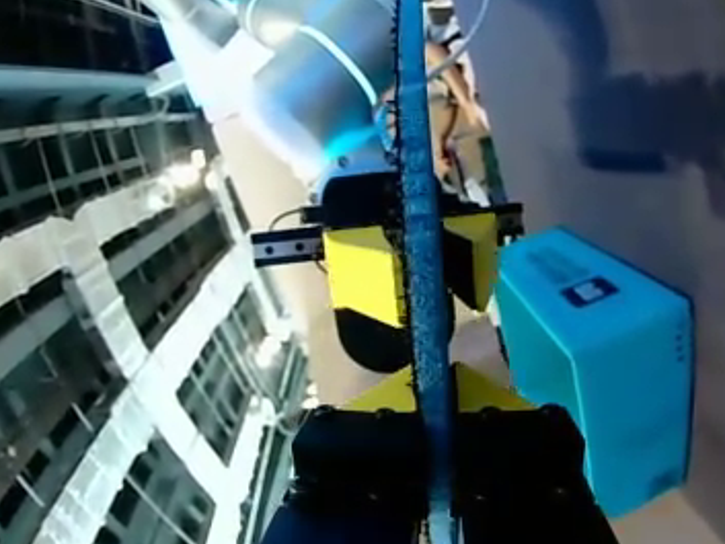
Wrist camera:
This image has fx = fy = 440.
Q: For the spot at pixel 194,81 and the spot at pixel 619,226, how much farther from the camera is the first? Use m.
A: 1.37
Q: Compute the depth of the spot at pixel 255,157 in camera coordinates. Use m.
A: 2.36
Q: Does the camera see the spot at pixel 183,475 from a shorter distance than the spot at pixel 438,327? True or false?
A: false
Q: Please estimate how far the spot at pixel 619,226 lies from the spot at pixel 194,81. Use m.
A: 1.95
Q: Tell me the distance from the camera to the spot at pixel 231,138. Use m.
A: 2.31
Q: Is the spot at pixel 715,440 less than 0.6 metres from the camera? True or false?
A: true
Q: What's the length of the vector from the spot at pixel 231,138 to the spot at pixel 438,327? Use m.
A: 2.46
